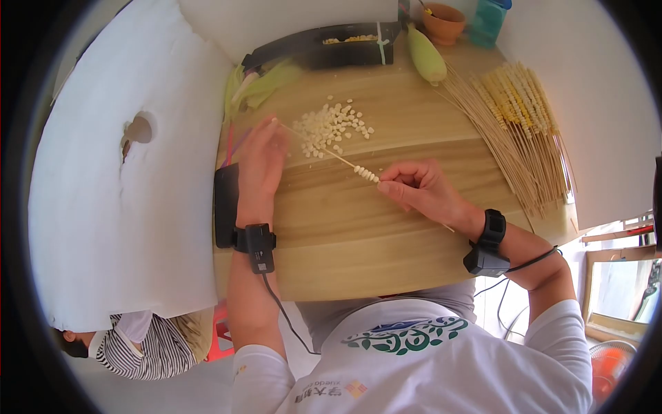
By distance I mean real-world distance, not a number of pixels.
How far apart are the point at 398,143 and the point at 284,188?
8.32 inches

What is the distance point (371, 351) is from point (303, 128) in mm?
378

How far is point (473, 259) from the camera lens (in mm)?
233

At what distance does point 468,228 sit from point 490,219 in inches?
1.38

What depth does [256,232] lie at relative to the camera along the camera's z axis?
0.25 metres

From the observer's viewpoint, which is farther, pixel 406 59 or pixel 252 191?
pixel 406 59

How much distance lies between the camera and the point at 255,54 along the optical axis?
1.361ft

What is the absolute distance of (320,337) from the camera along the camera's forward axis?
43.6 cm

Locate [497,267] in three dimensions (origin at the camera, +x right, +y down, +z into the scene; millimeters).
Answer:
(198, 83, 219)

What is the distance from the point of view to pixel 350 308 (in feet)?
1.55

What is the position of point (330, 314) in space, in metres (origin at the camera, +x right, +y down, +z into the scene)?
(-0.044, 0.273, 0.477)

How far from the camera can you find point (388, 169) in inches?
10.59

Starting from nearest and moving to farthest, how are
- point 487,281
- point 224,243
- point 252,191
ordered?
point 252,191
point 224,243
point 487,281

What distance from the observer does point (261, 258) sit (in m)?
0.26

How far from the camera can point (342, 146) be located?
0.35 meters

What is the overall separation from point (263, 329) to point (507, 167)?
1.619ft

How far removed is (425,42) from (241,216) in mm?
482

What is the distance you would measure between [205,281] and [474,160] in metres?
0.53

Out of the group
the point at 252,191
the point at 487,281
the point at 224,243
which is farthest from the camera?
the point at 487,281

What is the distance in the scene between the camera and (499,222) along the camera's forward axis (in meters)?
0.23

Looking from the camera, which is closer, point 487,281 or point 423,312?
point 423,312

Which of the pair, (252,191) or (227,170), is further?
(227,170)

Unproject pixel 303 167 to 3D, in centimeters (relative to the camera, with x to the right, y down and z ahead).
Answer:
(-7.8, -6.5, 35.9)
